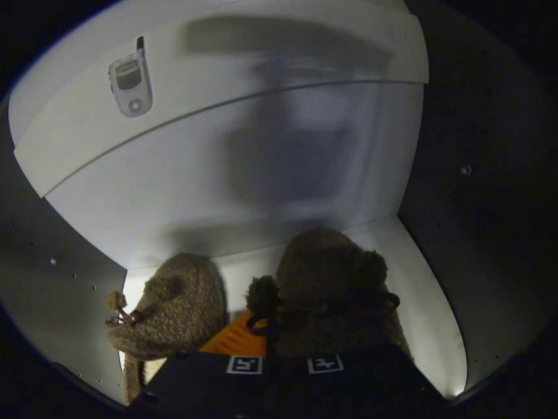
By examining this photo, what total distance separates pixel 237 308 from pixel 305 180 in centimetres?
14.5

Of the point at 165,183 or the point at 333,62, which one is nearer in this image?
the point at 333,62

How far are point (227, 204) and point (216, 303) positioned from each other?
10.0 centimetres

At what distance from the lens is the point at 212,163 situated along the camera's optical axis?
0.429ft

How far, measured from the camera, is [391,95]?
0.101m

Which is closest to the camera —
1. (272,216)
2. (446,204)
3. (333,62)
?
(333,62)

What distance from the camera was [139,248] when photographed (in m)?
0.199

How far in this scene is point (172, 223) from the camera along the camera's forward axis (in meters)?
0.172

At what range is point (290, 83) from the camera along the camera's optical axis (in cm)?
9.5

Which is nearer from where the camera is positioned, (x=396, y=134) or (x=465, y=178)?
(x=465, y=178)

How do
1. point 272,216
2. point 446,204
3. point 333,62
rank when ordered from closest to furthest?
point 333,62
point 446,204
point 272,216

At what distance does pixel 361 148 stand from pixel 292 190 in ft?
0.205

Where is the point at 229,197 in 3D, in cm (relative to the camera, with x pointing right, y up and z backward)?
(-3.7, 1.0, -15.6)

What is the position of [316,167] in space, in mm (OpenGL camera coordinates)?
(26, 34, -144)

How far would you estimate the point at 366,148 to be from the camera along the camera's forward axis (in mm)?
134

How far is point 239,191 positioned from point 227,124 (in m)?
0.060

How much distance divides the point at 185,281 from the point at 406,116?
225 mm

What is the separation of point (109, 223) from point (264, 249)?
0.167 meters

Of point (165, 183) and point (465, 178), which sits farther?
point (165, 183)

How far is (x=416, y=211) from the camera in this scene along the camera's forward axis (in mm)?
161

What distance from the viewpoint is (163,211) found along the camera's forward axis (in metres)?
0.160

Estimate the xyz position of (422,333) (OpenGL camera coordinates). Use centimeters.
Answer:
(12.0, -12.0, -11.6)

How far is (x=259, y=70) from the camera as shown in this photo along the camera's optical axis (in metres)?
0.087
